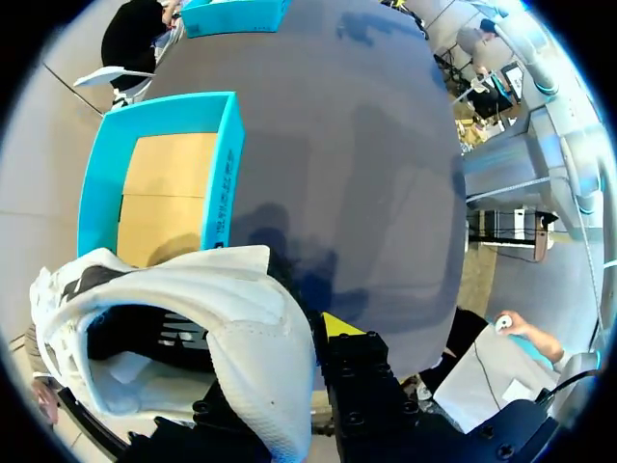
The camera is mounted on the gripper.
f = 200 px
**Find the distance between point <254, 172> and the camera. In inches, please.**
15.2 inches

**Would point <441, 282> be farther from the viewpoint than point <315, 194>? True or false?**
true

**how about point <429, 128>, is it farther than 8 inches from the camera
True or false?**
true

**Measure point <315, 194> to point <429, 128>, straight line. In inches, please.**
16.5 inches

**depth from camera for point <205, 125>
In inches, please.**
13.0 inches

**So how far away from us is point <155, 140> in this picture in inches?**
13.3 inches

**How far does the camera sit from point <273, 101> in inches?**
15.3 inches

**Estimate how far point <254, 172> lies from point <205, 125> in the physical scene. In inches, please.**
5.8 inches

